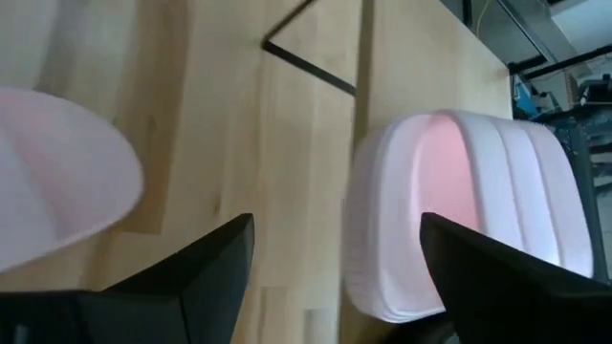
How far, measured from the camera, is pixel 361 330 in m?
0.14

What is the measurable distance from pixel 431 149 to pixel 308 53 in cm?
24.2

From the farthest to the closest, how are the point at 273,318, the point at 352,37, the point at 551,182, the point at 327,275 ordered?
the point at 352,37 → the point at 327,275 → the point at 273,318 → the point at 551,182

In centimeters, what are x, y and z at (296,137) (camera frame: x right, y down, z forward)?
(-1.6, -3.6, 31.9)

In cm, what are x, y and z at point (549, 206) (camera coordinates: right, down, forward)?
(11.4, 1.7, 14.7)

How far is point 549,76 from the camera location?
3.15 metres

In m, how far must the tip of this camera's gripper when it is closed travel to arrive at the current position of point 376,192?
0.03

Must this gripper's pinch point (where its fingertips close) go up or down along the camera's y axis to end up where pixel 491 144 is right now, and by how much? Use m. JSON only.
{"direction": "up", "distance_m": 0.031}

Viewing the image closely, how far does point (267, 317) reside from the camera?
269 mm

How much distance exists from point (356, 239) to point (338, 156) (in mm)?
223

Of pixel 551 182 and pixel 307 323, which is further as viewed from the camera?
pixel 307 323

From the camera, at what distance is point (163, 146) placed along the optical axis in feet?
0.78

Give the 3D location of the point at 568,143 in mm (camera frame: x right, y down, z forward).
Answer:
(1915, -211, 2291)

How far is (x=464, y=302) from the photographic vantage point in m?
0.08

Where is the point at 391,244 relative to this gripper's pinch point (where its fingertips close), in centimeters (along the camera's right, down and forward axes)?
(2.2, 1.1, 1.8)

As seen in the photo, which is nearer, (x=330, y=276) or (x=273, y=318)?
(x=273, y=318)

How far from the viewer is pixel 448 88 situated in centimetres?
22.3

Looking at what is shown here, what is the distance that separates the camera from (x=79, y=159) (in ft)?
0.57

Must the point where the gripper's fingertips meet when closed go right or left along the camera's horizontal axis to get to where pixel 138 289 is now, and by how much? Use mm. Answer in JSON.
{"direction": "left", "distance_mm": 43}

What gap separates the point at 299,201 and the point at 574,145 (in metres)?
2.80

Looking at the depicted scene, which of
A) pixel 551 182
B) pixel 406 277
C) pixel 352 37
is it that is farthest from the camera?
pixel 352 37

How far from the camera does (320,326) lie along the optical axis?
30.2 centimetres

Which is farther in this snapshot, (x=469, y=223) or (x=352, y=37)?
(x=352, y=37)

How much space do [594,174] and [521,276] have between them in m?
3.28

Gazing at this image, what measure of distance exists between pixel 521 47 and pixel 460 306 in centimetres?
428.3

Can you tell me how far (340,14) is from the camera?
0.39 meters

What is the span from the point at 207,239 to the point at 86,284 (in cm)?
17.3
